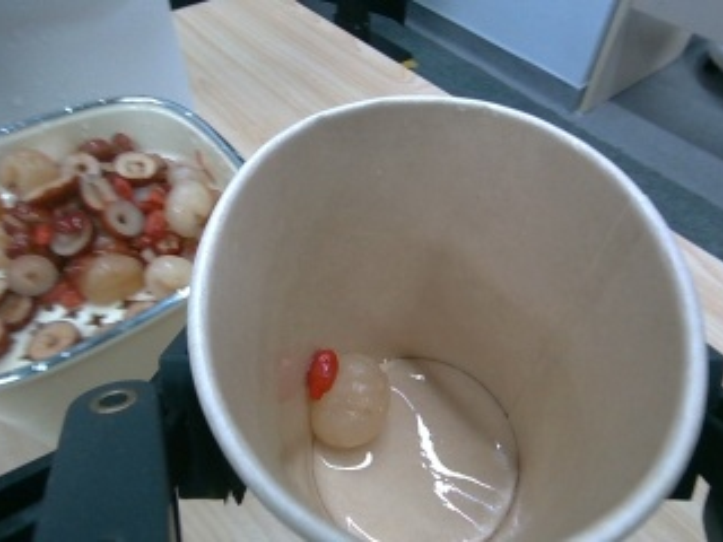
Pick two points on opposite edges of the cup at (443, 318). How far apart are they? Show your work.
Real size ≈ 7.4 cm
Edge pixels: (188, 318), (699, 318)
Size in pixels = 699 - 188 = 511 px
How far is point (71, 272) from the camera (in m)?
0.197
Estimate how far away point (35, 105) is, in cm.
27.0
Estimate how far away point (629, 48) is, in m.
1.463
